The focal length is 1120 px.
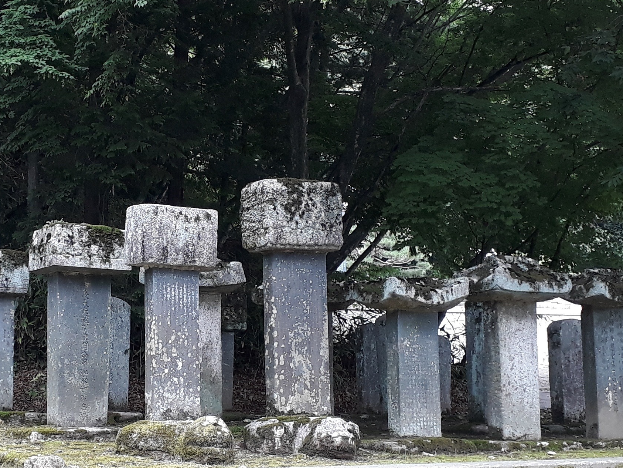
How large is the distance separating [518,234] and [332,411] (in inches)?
183

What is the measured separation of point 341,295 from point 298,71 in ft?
12.0

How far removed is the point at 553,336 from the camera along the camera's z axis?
12.5 meters

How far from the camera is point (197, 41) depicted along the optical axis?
13931 millimetres

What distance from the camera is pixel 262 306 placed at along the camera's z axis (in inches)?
494

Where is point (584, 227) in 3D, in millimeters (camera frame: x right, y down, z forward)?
(3278, -71, 14199)

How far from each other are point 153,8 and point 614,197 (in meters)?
5.45

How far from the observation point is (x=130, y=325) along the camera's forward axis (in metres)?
12.5

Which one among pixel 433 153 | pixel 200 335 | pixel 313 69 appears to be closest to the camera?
pixel 200 335

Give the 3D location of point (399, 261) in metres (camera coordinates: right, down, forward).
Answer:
(1.44, 0.45, 18.93)

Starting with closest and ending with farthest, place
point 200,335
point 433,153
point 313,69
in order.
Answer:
1. point 200,335
2. point 433,153
3. point 313,69

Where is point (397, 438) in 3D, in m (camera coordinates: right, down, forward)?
(0.64, 1.55, 8.62)

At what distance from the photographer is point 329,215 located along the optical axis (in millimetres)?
8790

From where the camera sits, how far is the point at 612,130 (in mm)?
10874

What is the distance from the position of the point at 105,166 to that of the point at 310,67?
2670 millimetres

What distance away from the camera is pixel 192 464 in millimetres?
7260

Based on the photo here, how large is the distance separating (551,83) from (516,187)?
3.71 ft

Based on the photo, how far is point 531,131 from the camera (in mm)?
11272

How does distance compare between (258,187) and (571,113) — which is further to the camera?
(571,113)

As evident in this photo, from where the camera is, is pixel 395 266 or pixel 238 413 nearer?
pixel 238 413

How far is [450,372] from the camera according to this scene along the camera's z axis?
47.0ft

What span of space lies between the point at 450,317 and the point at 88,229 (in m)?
14.7
